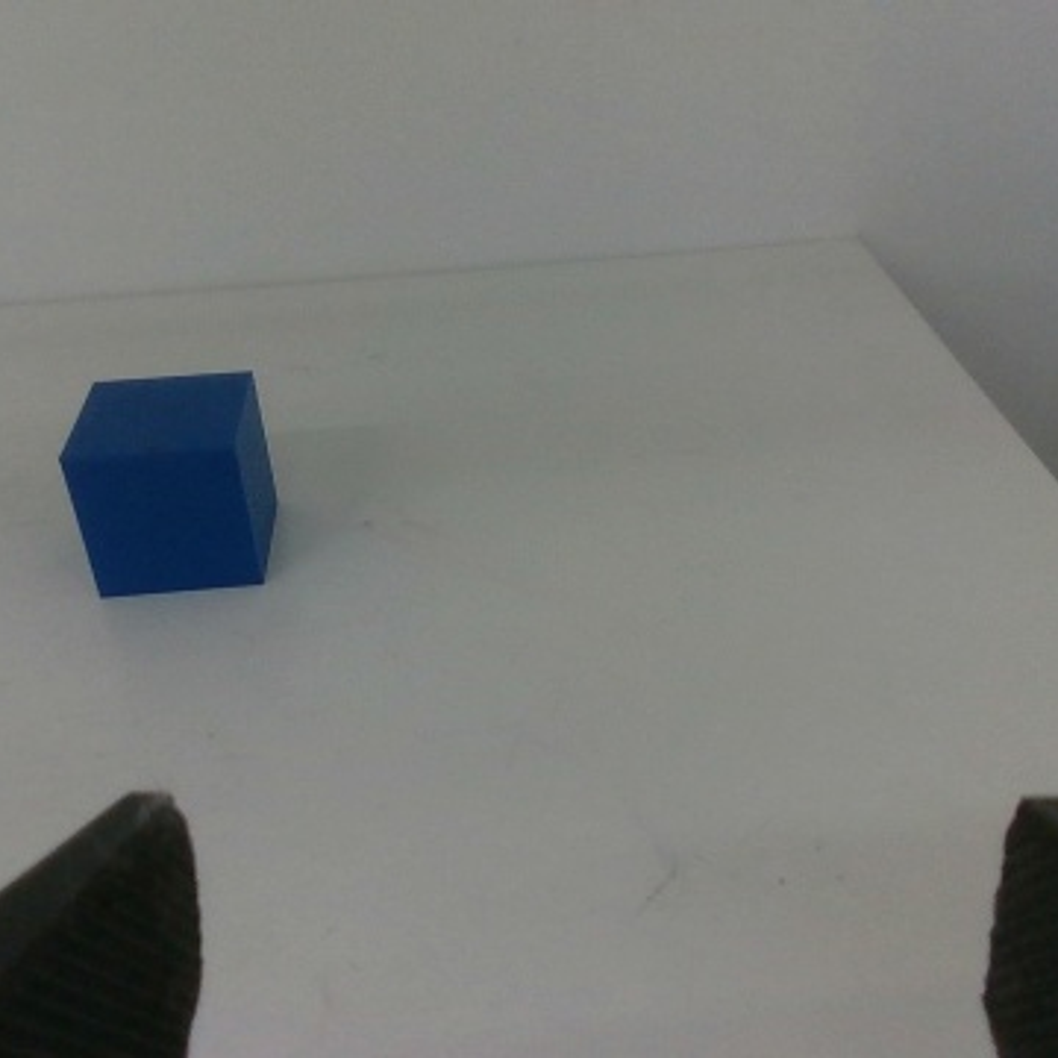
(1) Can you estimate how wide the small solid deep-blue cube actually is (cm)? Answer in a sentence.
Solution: Width-wise, the small solid deep-blue cube comes in at 6.1 cm.
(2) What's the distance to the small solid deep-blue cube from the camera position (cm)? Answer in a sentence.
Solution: The small solid deep-blue cube lies at roughly 39.2 cm from the camera.
